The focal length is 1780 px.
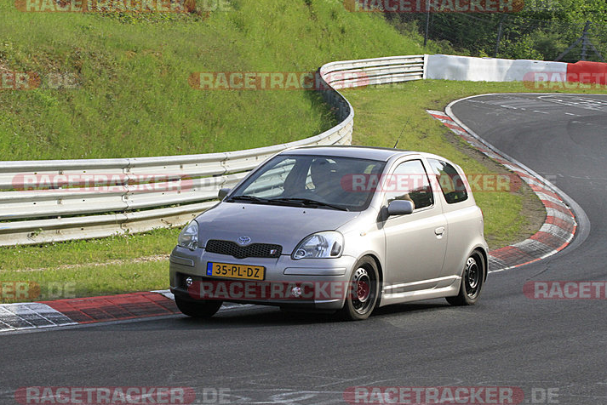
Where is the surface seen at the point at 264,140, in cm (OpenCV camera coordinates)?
(-90, -142, 4087)

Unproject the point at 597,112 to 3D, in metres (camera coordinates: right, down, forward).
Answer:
(11.19, -3.42, 67.98)

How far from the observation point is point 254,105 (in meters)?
48.4

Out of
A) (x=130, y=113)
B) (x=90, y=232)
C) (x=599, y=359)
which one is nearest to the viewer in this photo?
(x=599, y=359)

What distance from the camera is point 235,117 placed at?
44.0 meters

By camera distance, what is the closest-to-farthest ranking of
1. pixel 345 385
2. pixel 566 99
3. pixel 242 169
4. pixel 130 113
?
pixel 345 385 → pixel 242 169 → pixel 130 113 → pixel 566 99

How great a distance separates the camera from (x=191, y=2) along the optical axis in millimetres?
59873

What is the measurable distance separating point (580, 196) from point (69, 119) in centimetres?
1301

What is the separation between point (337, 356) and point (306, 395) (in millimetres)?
2372

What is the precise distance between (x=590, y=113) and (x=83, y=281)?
49931 mm

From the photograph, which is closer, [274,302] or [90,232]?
[274,302]

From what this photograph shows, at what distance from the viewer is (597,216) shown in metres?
37.1

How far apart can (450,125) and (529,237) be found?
929 inches

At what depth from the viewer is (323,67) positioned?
6367cm

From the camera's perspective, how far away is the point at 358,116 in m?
55.0

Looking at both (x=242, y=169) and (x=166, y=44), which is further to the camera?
(x=166, y=44)

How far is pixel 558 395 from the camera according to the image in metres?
11.8

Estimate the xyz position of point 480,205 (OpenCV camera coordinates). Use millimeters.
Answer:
(3818, 64, 38449)

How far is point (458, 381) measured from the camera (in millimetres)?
12267

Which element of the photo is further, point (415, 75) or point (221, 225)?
point (415, 75)

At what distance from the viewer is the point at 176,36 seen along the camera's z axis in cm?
5212

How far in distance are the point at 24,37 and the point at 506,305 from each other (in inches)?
809

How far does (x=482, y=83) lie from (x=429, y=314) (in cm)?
6205
